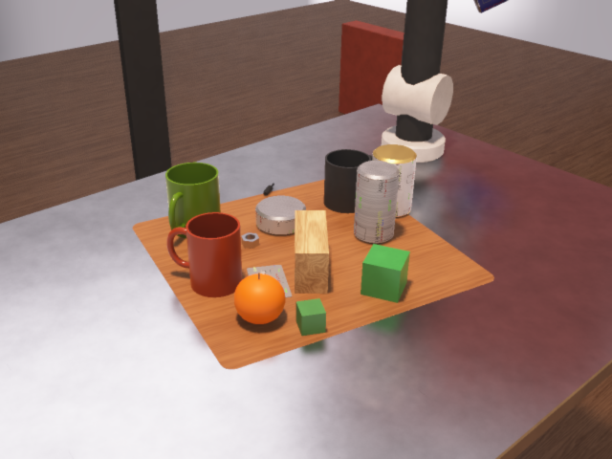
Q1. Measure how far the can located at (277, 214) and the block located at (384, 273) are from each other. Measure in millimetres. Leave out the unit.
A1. 241

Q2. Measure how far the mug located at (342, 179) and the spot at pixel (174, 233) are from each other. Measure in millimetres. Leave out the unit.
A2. 327

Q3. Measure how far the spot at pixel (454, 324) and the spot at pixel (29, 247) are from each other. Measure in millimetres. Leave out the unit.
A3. 673

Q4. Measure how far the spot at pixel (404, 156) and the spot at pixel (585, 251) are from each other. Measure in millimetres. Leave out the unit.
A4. 325

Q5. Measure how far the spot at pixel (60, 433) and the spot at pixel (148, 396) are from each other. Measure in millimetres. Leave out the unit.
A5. 105

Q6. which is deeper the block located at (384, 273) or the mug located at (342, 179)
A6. mug

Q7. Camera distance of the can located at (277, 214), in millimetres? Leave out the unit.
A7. 1114

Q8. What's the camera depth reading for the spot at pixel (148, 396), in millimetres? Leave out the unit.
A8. 798

